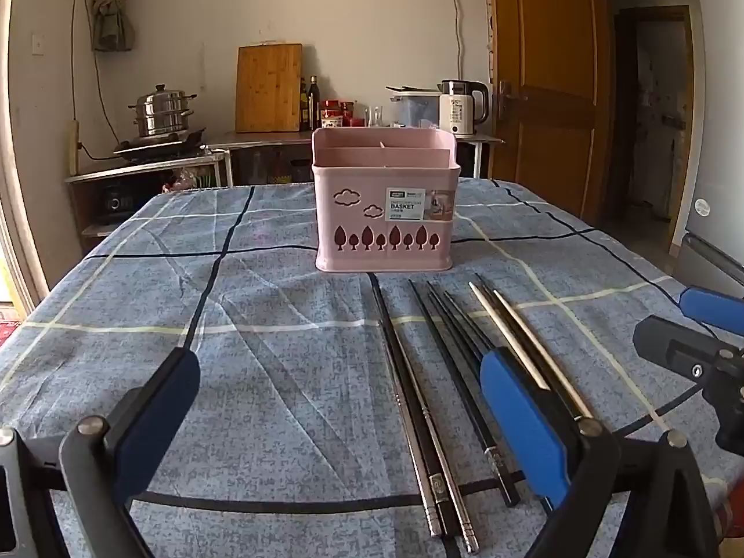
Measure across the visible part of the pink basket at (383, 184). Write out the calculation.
Actual size ~ 13.8 cm
Opposite edges: (316, 200), (454, 198)
Size in the image = sqrt((454 - 316)**2 + (200 - 198)**2) = 138 px
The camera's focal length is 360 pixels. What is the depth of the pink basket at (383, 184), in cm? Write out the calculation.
Depth = focal length * actual size / size in the image = 360 * 13.8 / 138 = 36.0 cm
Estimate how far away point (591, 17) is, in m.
1.193
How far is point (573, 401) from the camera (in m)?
0.185
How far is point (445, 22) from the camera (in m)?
1.518
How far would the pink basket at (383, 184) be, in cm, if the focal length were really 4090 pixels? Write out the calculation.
Depth = focal length * actual size / size in the image = 4090 * 13.8 / 138 = 409.0 cm
